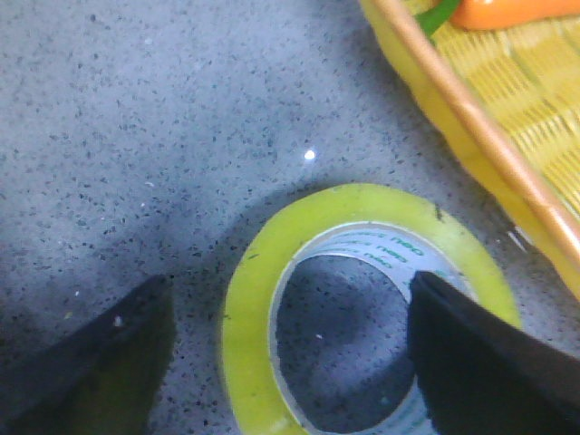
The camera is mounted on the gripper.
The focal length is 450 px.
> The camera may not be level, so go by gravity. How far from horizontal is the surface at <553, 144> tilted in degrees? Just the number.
7
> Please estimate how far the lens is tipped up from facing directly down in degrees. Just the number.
20
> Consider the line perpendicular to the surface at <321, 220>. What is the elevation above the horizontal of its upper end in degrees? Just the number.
87
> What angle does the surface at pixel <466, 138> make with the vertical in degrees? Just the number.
13
